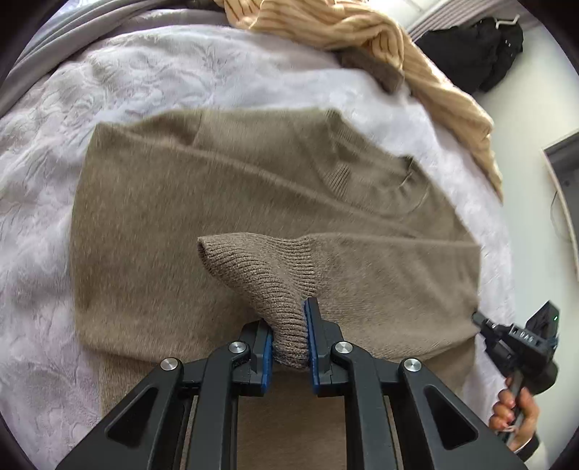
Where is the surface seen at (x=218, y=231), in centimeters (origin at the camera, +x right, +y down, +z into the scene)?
(-4.8, -0.9, 14.2)

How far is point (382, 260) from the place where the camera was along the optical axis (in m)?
0.178

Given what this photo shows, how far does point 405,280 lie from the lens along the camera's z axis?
18.6 centimetres

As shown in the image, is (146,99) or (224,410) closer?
(224,410)

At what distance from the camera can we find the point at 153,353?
0.111 metres

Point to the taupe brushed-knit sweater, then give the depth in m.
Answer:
(253, 202), 0.158 m

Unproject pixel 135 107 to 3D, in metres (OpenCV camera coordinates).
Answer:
(-0.156, -0.140, 0.153)

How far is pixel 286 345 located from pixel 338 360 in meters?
0.026

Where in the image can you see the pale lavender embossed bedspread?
(47, 202)

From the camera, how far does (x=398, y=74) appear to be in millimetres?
284

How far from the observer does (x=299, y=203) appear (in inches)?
6.88

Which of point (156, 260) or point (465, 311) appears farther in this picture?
point (465, 311)

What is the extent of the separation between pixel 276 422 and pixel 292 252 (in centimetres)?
12.9

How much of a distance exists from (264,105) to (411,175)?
18.7 cm

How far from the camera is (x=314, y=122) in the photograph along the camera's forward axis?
0.618ft

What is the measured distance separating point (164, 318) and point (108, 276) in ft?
0.156

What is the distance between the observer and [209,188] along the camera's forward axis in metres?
0.143

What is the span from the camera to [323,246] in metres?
0.157

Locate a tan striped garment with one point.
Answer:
(362, 28)

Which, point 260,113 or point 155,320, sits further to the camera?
point 260,113
